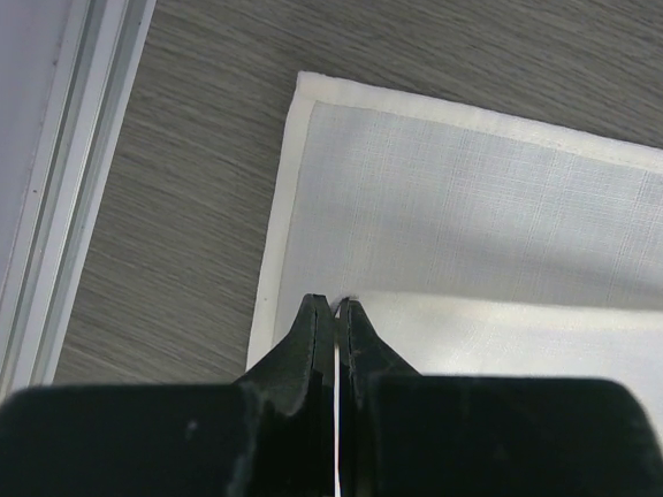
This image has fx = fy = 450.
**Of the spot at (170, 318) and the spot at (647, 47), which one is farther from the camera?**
The spot at (170, 318)

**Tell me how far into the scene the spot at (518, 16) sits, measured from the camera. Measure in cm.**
About 17.0 centimetres

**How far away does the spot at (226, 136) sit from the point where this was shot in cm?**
About 19.8 centimetres

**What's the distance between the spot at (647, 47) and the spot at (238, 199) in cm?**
About 17.4 centimetres

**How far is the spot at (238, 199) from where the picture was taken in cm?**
About 20.4 centimetres

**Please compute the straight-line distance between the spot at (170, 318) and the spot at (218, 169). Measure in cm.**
About 7.8 centimetres

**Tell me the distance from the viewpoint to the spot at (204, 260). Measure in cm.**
About 21.4 centimetres

